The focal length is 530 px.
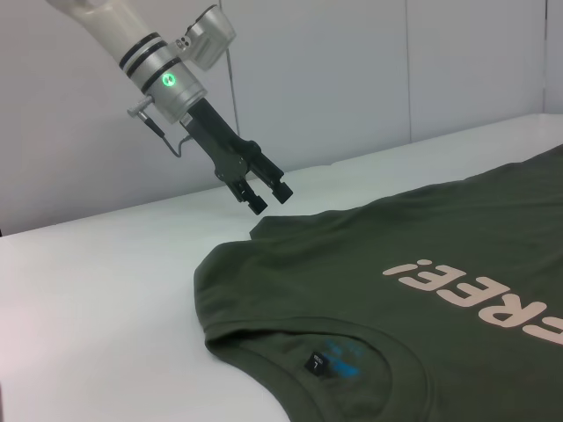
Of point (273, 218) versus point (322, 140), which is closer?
point (273, 218)

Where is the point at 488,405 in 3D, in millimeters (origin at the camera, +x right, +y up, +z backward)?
(111, -106, -296)

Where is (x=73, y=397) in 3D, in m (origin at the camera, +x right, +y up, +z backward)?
(-0.144, -0.125, -0.363)

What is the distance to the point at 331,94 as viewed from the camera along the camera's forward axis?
1011mm

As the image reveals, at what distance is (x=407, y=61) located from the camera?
1.077 m

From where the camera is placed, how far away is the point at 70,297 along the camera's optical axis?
0.526 metres

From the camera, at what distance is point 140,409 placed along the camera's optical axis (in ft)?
1.118

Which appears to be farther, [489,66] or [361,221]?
[489,66]

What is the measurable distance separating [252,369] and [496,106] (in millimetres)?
1050

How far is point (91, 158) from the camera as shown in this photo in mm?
837

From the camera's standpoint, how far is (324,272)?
19.60 inches

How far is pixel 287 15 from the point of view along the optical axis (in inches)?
36.82

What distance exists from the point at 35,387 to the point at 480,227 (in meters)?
0.445

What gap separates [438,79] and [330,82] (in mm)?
266

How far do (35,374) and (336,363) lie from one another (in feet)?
0.736

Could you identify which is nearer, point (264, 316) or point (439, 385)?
point (439, 385)

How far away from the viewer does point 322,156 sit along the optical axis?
3.388 ft

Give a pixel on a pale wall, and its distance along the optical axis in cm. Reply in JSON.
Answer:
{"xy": [351, 69], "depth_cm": 102.0}
